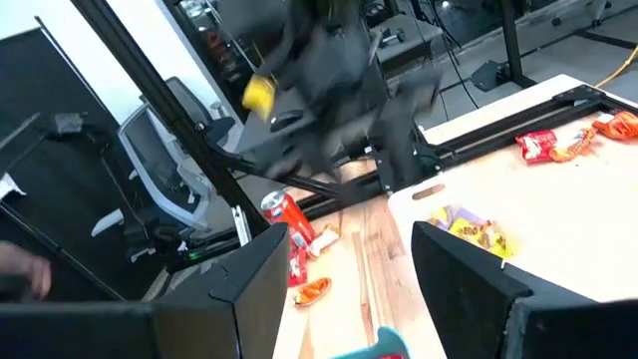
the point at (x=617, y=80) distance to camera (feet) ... 6.4
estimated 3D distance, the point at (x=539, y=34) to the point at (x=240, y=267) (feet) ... 12.0
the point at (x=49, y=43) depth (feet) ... 6.3
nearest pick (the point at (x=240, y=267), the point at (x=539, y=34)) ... point at (x=240, y=267)
